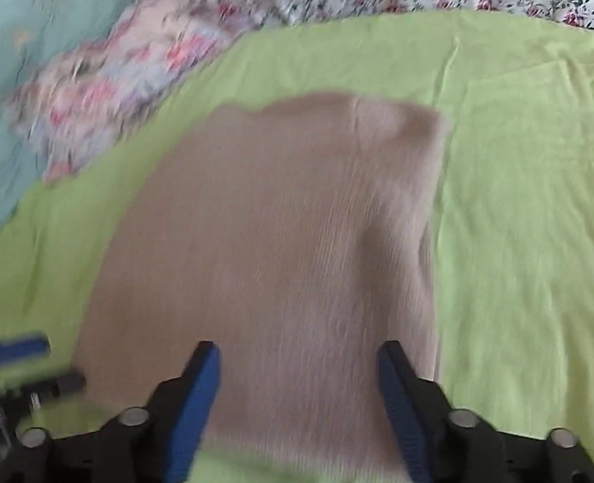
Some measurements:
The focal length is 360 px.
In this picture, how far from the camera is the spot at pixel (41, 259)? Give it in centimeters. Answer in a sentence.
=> The range from the camera to the spot at pixel (41, 259) is 37.9 cm.
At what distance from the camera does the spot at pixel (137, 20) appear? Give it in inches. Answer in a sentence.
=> The spot at pixel (137, 20) lies at roughly 21.4 in from the camera.
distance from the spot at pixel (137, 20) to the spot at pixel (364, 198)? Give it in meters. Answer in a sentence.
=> The spot at pixel (364, 198) lies at a distance from the spot at pixel (137, 20) of about 0.638 m.
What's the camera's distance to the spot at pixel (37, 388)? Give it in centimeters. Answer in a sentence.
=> From the viewpoint of this photo, the spot at pixel (37, 388) is 15.8 cm away.
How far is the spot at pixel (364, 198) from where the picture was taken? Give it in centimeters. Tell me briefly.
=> The depth of the spot at pixel (364, 198) is 18.6 cm.
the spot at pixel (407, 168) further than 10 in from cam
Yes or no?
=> no
